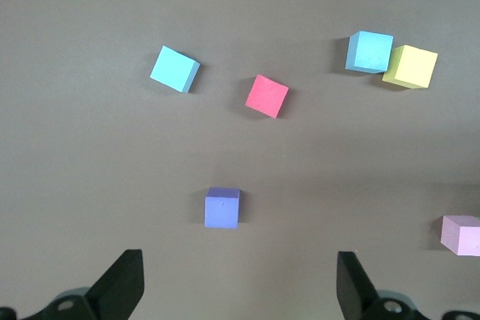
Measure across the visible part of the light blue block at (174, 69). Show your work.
Physical size ≈ 5.9 cm
Endpoints: (167, 85), (182, 55)
Size in pixels = √((182 - 167)² + (85 - 55)²) = 34 px
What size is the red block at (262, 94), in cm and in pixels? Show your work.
Physical size ≈ 5.8 cm
Endpoints: (251, 89), (282, 103)
Size in pixels = √((282 - 251)² + (103 - 89)²) = 34 px
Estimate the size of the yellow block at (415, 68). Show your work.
Physical size ≈ 7.3 cm
Endpoints: (390, 61), (431, 73)
Size in pixels = √((431 - 390)² + (73 - 61)²) = 43 px
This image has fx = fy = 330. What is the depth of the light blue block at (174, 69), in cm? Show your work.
Distance = focal length × physical size / size in pixels = 330 × 5.9 / 34 = 57.3 cm
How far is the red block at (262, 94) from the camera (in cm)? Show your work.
Distance = focal length × physical size / size in pixels = 330 × 5.8 / 34 = 56.3 cm
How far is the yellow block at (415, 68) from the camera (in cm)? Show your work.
Distance = focal length × physical size / size in pixels = 330 × 7.3 / 43 = 56.0 cm
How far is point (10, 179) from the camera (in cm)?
65.0
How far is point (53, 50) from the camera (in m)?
0.62
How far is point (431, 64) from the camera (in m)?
0.57
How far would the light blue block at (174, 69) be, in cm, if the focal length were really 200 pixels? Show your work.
Distance = focal length × physical size / size in pixels = 200 × 5.9 / 34 = 34.7 cm
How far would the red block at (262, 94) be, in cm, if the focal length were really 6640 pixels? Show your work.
Distance = focal length × physical size / size in pixels = 6640 × 5.8 / 34 = 1132.7 cm
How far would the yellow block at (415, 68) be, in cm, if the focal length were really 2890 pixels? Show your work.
Distance = focal length × physical size / size in pixels = 2890 × 7.3 / 43 = 490.6 cm
